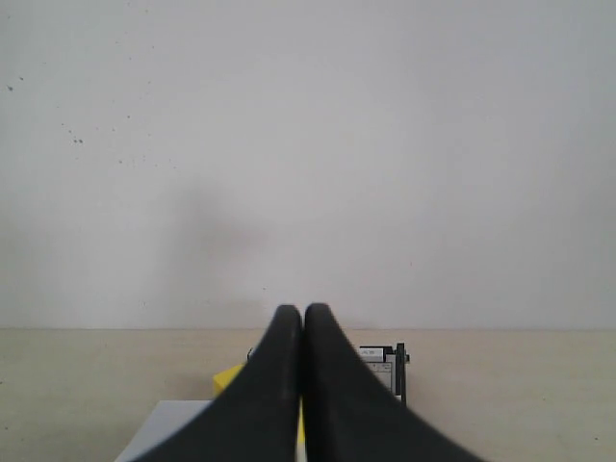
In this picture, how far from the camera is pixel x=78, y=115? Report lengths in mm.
The camera is 737 millimeters from pixel x=78, y=115.

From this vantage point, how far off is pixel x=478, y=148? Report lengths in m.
It's 0.626 meters away.

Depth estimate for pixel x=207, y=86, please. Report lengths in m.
Roughly 0.684 meters from the viewpoint.

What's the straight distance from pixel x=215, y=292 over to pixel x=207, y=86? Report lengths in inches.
Looks like 12.5 inches.

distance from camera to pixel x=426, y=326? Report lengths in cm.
Roughly 69.6 centimeters from the viewpoint.

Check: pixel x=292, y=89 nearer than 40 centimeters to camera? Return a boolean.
False

